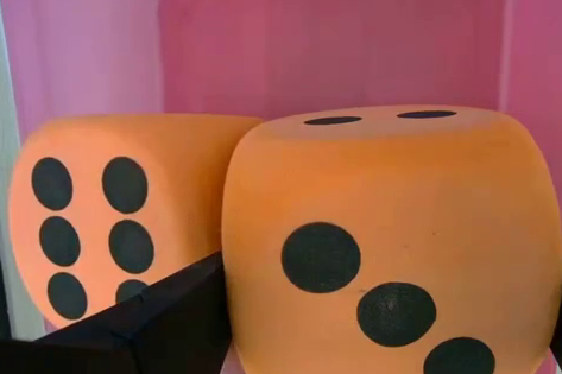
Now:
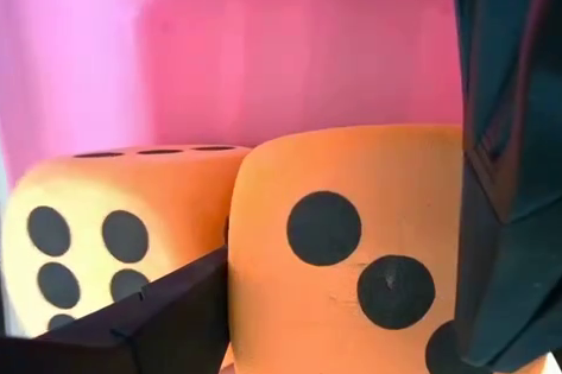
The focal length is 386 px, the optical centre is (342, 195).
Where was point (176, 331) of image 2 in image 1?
on the gripper
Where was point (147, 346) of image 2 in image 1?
on the gripper
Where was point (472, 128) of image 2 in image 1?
moved
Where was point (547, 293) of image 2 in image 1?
on the gripper
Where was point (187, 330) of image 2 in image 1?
on the gripper
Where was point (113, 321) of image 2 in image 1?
on the gripper
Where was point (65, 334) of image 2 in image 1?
on the gripper
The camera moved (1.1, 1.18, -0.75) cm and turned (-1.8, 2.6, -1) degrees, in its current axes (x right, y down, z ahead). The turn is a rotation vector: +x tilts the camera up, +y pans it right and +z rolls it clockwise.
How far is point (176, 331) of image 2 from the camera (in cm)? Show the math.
Same point in image 1: it moves with the camera, so can't triangulate
Estimated depth ≈ 7.2 cm
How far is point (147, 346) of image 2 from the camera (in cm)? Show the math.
Same point in image 1: it moves with the camera, so can't triangulate
Estimated depth ≈ 6.3 cm
